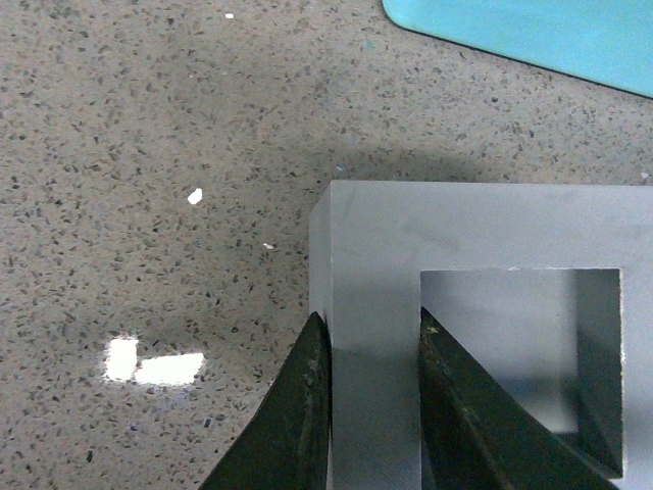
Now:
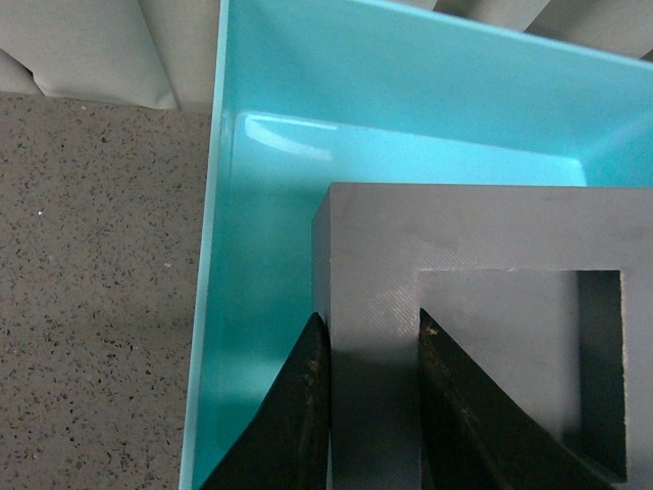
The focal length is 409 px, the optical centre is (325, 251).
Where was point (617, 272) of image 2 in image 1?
moved
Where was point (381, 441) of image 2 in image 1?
moved
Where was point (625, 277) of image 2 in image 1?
moved
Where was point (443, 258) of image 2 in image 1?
moved
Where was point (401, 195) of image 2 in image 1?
moved
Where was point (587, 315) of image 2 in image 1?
moved
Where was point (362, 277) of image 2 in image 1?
moved
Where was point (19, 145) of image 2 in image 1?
out of view
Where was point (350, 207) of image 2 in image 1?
moved
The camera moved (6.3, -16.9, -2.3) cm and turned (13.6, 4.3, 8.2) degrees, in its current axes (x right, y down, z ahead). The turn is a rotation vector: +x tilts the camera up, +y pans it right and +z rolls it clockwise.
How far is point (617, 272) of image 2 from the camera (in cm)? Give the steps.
In image 1: it moved, so can't triangulate
Estimated depth ≈ 9.8 cm
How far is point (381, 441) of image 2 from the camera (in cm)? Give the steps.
In image 1: it moved, so can't triangulate
Estimated depth ≈ 8.6 cm
